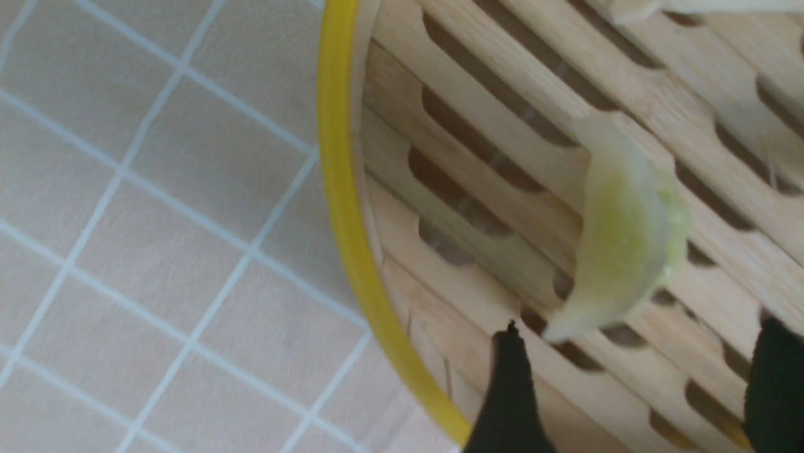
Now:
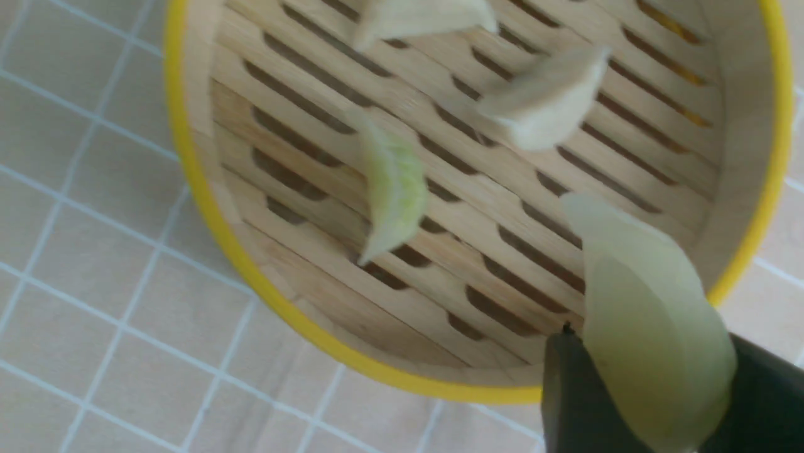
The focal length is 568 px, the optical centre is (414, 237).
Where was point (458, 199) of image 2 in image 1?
[711, 261]
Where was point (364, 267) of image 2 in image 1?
[554, 342]
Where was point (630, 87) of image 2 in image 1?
out of view
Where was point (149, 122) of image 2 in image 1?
[253, 77]
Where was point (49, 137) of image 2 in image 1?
[112, 81]
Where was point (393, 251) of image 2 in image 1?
[600, 327]
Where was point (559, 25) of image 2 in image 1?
out of view
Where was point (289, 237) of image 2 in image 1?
[447, 287]
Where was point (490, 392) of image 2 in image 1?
out of view
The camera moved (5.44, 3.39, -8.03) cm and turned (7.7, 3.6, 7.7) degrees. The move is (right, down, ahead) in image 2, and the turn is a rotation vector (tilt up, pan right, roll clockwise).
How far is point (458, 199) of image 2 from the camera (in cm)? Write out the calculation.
Same point in image 1: (711, 261)
Lens distortion: small
Corrected for the turn = (711, 261) rotated by (-7.7, -3.6, -7.7) degrees = (675, 299)
Disparity in x = 675 - 458 = 217 px
Pixels from centre = 675 - 414 = 261 px
Depth = (focal length · move right - pixels from centre · move ahead) / disparity = (568 · 5.44 - 261 · (-8.03)) / 217 = (3089.92 - (-2095.83)) / 217 = 5185.75 / 217 = 23.9 cm
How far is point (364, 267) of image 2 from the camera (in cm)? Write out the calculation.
Same point in image 1: (554, 342)
Lens distortion: small
Corrected for the turn = (554, 342) rotated by (-7.7, -3.6, -7.7) degrees = (539, 403)
Disparity in x = 539 - 364 = 175 px
Pixels from centre = 539 - 414 = 125 px
Depth = (focal length · move right - pixels from centre · move ahead) / disparity = (568 · 5.44 - 125 · (-8.03)) / 175 = (3089.92 - (-1003.75)) / 175 = 4093.67 / 175 = 23.4 cm
